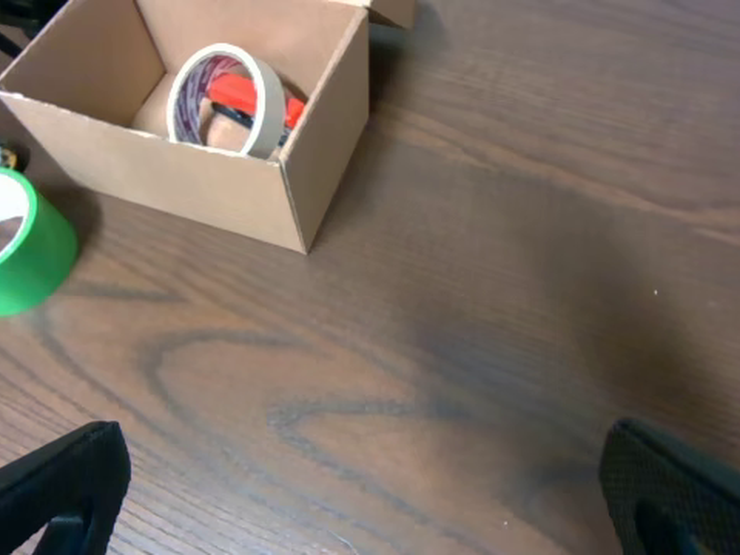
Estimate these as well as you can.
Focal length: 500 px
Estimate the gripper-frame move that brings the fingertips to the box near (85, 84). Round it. You'd move 8 inches to the left, 2 inches up and 12 inches forward.
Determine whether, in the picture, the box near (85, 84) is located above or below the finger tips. The box near (85, 84) appears above the finger tips in the picture.
